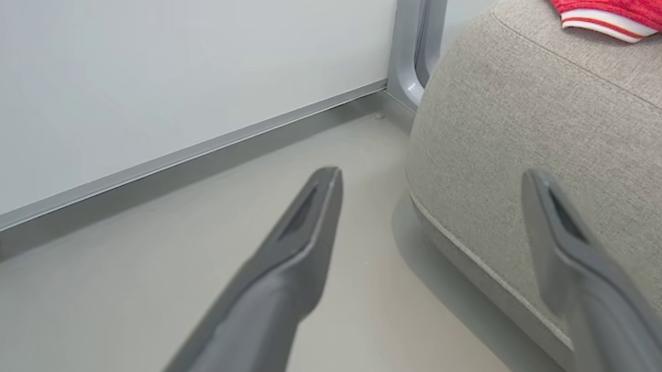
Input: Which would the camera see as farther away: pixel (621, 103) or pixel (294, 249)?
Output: pixel (621, 103)
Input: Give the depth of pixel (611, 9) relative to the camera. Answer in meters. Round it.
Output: 0.29
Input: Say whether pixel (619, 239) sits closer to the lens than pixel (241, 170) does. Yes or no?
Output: Yes.
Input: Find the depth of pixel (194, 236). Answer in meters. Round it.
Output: 0.59
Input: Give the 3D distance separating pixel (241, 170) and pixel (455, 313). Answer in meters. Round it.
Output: 0.35
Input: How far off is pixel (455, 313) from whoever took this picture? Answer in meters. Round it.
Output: 0.51
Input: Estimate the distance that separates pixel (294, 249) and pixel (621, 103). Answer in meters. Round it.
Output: 0.30
